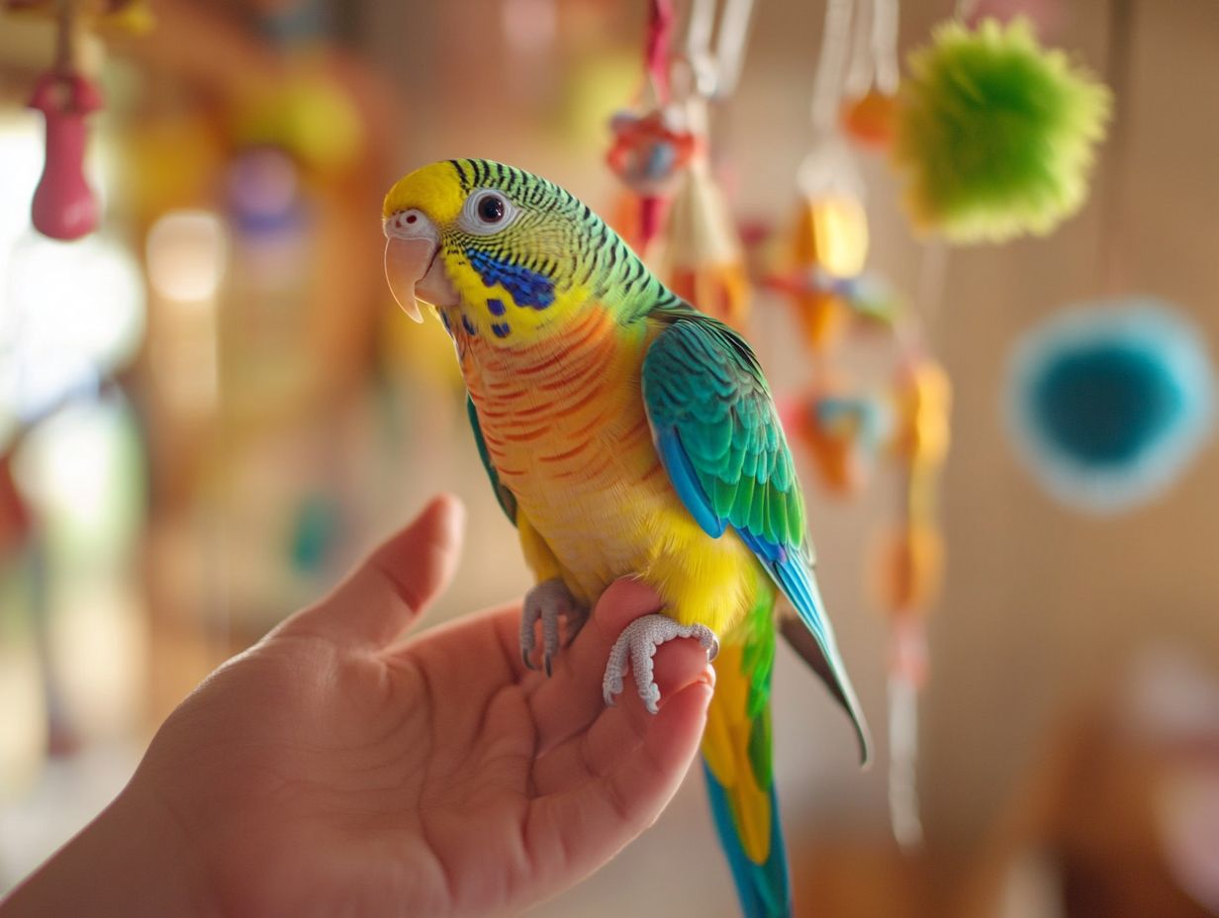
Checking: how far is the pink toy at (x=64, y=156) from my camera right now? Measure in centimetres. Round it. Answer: 40 centimetres.
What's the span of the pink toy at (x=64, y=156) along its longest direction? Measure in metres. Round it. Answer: 0.05 metres.
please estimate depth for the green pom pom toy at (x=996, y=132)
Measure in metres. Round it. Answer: 0.42 metres.
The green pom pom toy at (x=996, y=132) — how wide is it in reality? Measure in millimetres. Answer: 64 millimetres.
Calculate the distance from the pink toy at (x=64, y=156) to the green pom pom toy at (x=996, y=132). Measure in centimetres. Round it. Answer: 29 centimetres.
